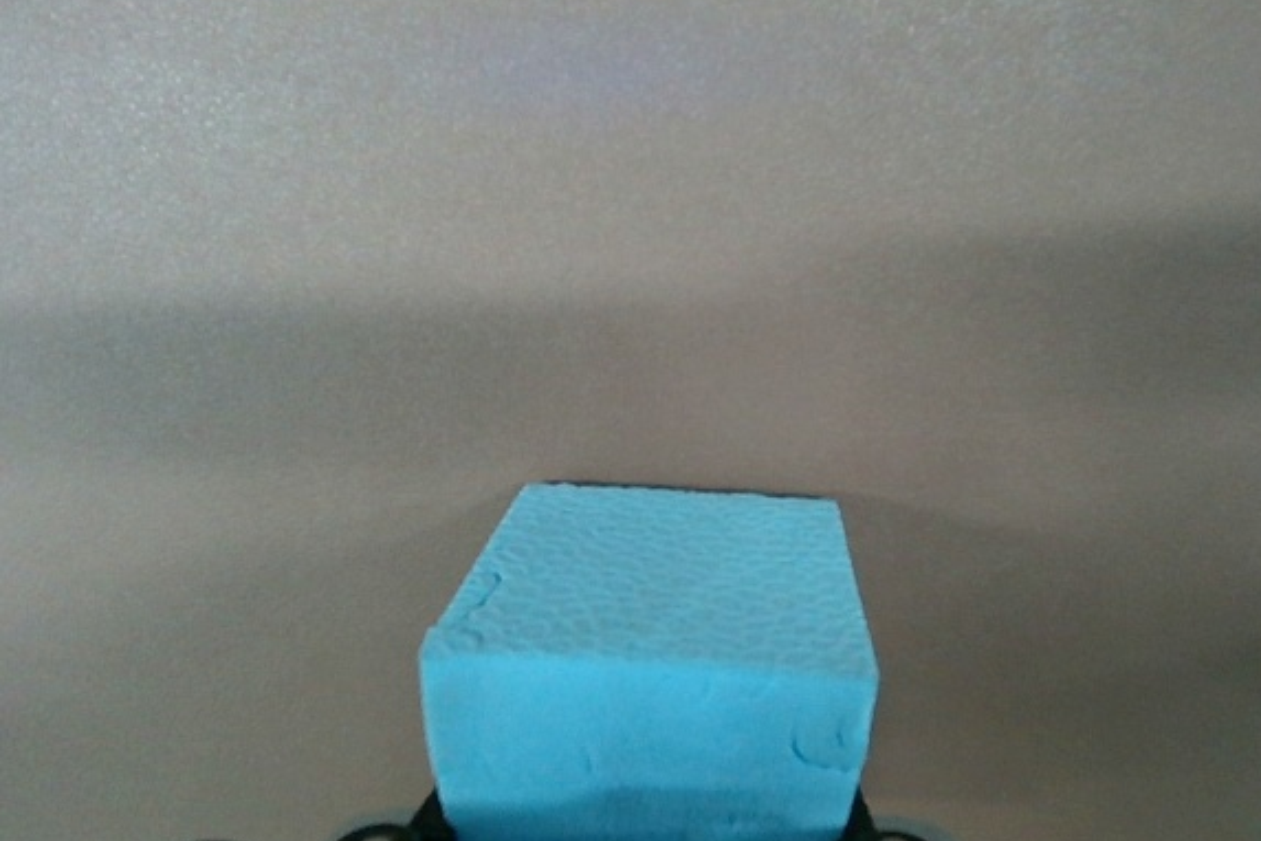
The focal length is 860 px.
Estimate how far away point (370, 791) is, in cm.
18.8
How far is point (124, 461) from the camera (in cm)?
16.3
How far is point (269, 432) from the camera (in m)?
0.162
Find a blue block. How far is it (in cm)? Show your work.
Pixel: (648, 663)
Edges: (428, 738), (868, 738)
Span in pixels = 868 - 428 = 440 px
True span ≈ 5.6 cm
Distance from the camera = focal length × true span / span in pixels = 860 × 5.6 / 440 = 10.9 cm
